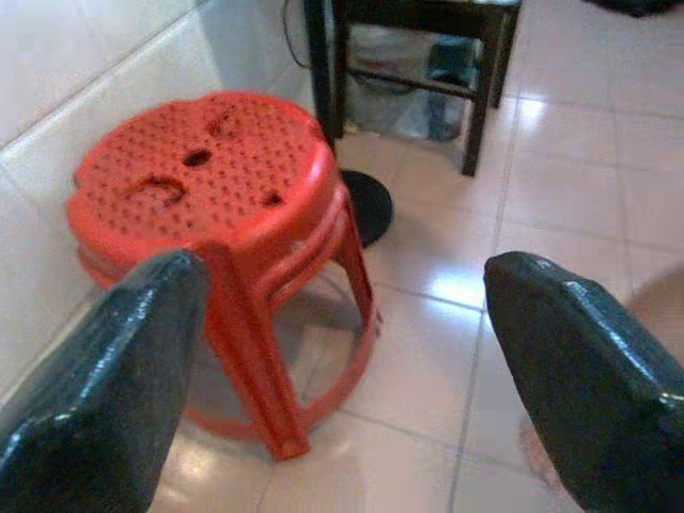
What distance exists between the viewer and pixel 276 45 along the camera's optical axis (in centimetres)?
89.8

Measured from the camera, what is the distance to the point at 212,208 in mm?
435

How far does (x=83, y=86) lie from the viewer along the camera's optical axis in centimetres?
54.6

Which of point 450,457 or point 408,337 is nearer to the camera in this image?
point 450,457

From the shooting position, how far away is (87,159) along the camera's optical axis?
500mm

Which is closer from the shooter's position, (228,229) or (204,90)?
(228,229)

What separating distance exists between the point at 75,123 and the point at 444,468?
28.33 inches

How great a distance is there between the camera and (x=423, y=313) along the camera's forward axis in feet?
2.806

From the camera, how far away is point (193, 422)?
0.738 meters

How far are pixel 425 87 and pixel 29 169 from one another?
0.763 meters

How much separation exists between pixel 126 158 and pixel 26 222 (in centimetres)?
15.4

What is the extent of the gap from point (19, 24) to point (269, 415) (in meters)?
0.551

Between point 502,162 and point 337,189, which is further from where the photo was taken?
point 502,162

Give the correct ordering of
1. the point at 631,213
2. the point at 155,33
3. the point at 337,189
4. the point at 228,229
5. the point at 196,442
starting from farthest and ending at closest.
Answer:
1. the point at 631,213
2. the point at 196,442
3. the point at 155,33
4. the point at 337,189
5. the point at 228,229

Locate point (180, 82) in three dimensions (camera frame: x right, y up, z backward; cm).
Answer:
(-25.9, 26.9, -69.0)

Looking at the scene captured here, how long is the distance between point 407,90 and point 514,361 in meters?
1.064

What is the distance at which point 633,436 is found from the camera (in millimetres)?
60

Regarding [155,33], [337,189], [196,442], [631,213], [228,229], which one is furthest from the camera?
[631,213]

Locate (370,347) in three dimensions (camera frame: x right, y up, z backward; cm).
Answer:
(4.8, -16.8, -76.7)

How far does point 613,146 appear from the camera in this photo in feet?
3.555

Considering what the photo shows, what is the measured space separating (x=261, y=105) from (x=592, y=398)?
53.6cm

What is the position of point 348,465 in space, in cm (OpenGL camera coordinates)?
(0.9, -34.2, -70.0)

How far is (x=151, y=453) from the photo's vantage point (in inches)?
2.75
